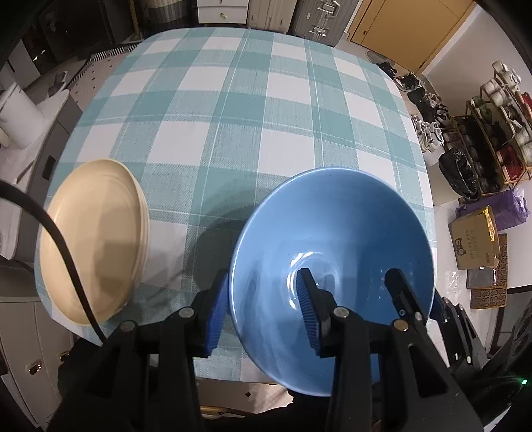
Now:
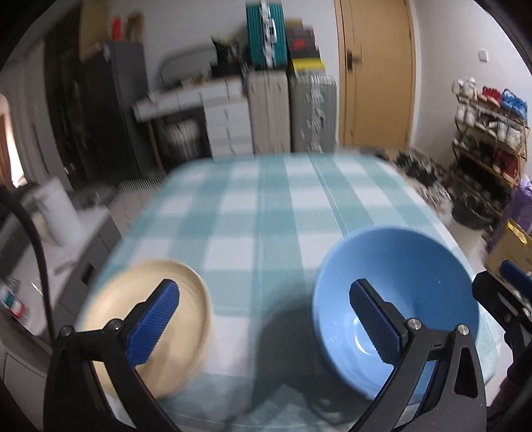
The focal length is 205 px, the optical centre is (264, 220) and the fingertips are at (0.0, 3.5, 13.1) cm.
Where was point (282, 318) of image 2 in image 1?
[222, 228]
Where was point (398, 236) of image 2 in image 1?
[373, 189]
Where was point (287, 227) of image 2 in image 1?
[252, 117]
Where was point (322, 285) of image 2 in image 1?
[261, 215]
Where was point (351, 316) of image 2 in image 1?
[290, 257]
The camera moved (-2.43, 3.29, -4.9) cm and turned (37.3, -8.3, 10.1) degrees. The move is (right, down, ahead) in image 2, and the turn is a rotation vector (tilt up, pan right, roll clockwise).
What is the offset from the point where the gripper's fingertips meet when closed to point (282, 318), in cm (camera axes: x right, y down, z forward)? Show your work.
Same point in image 1: (222, 228)
Lens distortion: too large to triangulate
Depth by eye ≈ 22.4 cm
Right of the camera ≈ 2.2 cm
Down from the camera ≈ 11.7 cm
Offset = (right, down, depth) − fingertips = (2.2, 11.7, 22.4) − (0.0, 3.5, 13.1) = (2.2, 8.2, 9.3) cm
Would the fingertips close on that exact spot? no
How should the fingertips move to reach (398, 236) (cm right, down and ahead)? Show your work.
Same point in image 1: (373, 189)
Lens distortion: too large to triangulate
Depth by eye ≈ 18.0 cm
Right of the camera ≈ 13.9 cm
Down from the camera ≈ 1.6 cm
Offset = (right, down, depth) − fingertips = (13.9, 1.6, 18.0) − (0.0, 3.5, 13.1) = (13.9, -1.9, 4.9) cm
Would the fingertips close on that exact spot? no
